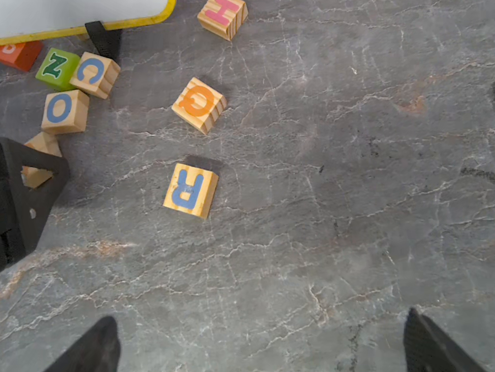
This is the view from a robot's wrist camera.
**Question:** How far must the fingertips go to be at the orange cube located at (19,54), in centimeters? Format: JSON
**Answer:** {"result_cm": 31.9}

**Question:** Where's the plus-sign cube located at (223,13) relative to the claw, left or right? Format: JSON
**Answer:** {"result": "left"}

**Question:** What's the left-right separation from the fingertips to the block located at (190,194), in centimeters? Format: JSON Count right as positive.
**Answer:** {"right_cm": -5.0}

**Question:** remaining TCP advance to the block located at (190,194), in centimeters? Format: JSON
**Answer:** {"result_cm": 12.9}

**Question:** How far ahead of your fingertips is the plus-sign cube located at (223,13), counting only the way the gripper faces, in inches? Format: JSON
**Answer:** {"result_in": 8.8}

